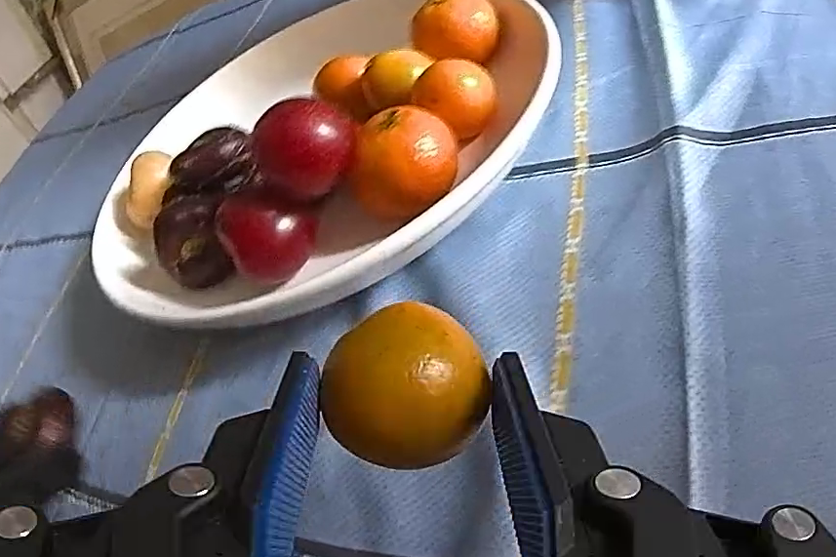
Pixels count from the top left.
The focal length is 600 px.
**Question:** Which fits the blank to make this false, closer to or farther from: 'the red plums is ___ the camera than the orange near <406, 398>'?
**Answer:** Closer to.

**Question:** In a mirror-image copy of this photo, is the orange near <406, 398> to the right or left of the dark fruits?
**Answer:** Left.

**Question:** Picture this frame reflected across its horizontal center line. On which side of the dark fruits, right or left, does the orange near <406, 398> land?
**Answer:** Right.

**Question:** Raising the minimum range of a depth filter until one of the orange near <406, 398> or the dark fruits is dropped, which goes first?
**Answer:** The orange.

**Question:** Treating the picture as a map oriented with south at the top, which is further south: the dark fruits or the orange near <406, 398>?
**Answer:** The dark fruits.

